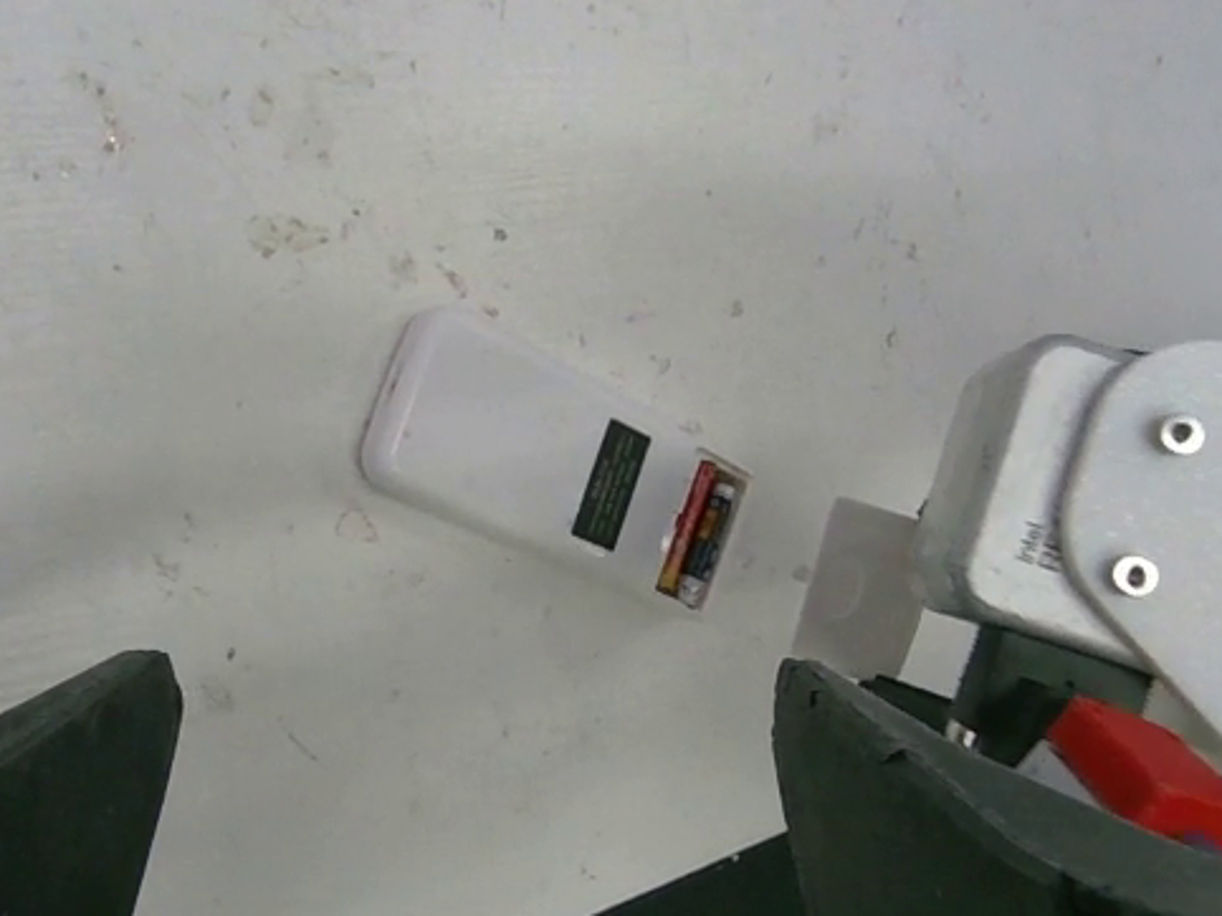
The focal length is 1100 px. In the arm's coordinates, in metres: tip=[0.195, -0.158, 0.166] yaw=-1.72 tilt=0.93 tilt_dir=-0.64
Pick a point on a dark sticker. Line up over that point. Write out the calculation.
Dark sticker: pixel (623, 446)
Spot straight below the gripper: (170, 564)
Gap right in the picture ≈ 0.131 m
Gap up in the picture ≈ 0.031 m
Picture right, in the arm's axes = (cos(yaw), sin(yaw)) = (cos(-1.72), sin(-1.72)) = (-0.149, -0.989)
Picture up, in the arm's axes = (-sin(yaw), cos(yaw)) = (0.989, -0.149)
Move = gap right × picture right + gap up × picture up = 0.131 × (-0.149, -0.989) + 0.031 × (0.989, -0.149) = (0.011, -0.134) m
New position = tip + move = (0.195, -0.158) + (0.011, -0.134) = (0.206, -0.292) m
Distance to move = √(0.011² + (-0.134)²) = 0.134 m
Lined up before moving (within 0.02 m)? 0.134 ≥ 0.02, so no
